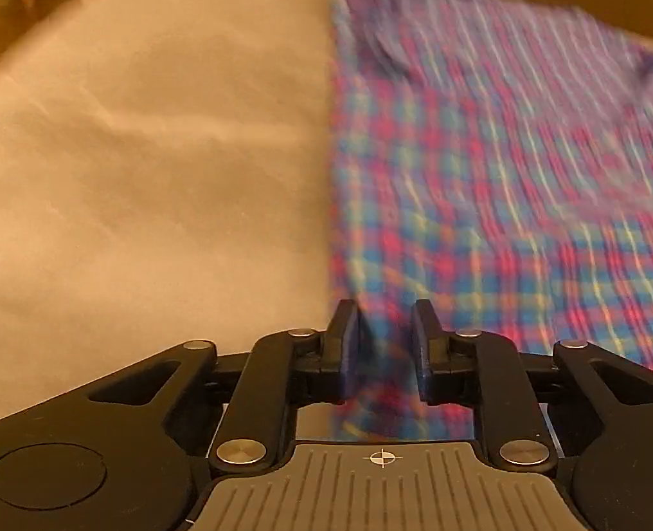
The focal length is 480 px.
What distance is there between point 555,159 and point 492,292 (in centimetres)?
12.6

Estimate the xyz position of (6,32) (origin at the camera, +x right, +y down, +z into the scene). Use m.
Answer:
(-1.243, -0.803, 1.372)

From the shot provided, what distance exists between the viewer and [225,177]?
10.23 inches

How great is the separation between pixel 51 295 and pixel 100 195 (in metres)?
0.067

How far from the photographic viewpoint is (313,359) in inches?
4.13

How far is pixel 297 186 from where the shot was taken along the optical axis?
25.9 centimetres

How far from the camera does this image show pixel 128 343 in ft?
0.633

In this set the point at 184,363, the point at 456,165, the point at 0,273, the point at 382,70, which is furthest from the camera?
the point at 382,70

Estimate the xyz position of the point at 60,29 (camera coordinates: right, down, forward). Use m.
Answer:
(-0.261, -0.208, 0.369)

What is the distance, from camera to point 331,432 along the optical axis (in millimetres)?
160

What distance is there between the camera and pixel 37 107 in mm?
290

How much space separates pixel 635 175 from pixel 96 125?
0.353m

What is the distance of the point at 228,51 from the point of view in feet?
1.152

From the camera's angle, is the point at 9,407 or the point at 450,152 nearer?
the point at 9,407

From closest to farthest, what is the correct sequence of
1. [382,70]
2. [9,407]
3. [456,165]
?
[9,407], [456,165], [382,70]

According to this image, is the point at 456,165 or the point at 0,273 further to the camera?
the point at 456,165

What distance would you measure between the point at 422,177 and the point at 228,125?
0.417ft

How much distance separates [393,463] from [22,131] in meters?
0.322

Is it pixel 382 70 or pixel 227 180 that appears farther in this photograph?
pixel 382 70

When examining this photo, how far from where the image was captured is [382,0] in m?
0.382

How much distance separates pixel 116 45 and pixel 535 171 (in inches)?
13.35

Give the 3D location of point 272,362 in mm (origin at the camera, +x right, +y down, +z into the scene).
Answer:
(-11, 19, 96)

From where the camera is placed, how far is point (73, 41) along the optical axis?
0.354 metres
